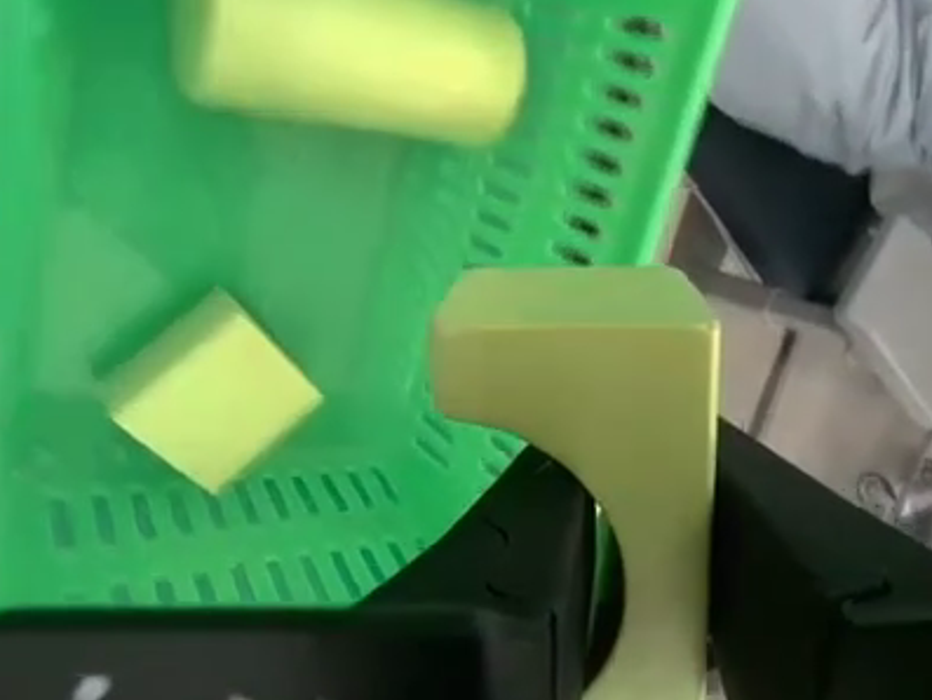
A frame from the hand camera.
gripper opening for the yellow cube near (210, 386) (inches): 1.2
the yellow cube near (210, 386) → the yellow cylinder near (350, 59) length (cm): 7.1
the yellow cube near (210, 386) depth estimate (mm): 153
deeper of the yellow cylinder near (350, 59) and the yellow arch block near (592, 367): yellow cylinder
